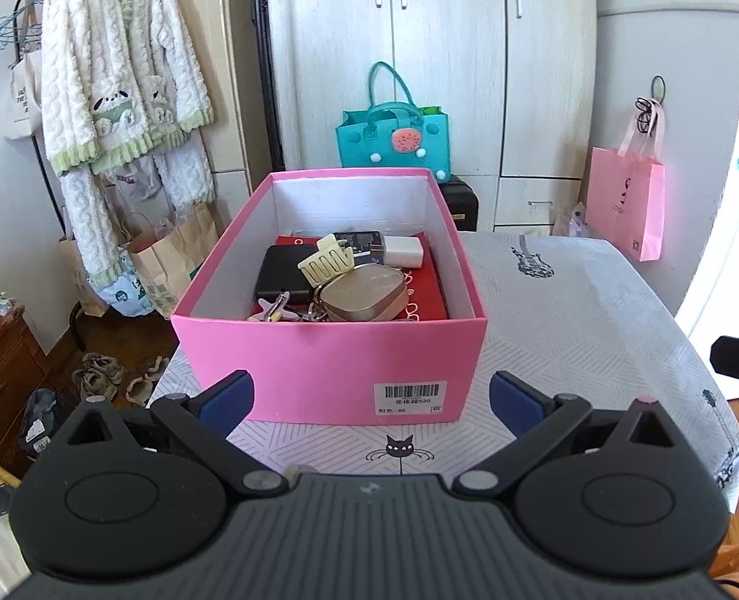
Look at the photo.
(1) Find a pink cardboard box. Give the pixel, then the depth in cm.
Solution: (328, 367), 23.7 cm
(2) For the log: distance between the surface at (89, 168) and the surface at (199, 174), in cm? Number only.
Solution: 47.6
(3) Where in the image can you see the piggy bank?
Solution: Not in view
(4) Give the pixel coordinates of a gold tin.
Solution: (365, 296)
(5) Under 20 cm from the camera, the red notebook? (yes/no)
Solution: No
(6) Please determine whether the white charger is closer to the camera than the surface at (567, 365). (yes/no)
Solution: No
